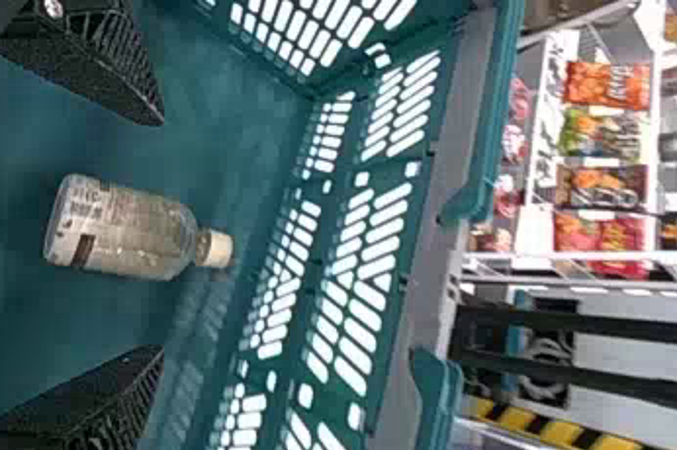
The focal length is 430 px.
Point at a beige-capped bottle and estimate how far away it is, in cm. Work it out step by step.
Location: (124, 229)
Edges: (50, 215), (230, 260)
Span in pixels = sqrt((230 - 50)**2 + (260 - 215)**2) = 186 px
True span ~ 13.9 cm
Depth = focal length * true span / span in pixels = 430 * 13.9 / 186 = 32.1 cm
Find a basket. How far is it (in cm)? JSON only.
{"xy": [22, 323], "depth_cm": 30.6}
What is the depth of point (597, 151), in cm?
121.7
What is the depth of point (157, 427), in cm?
35.9
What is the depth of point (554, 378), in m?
1.336
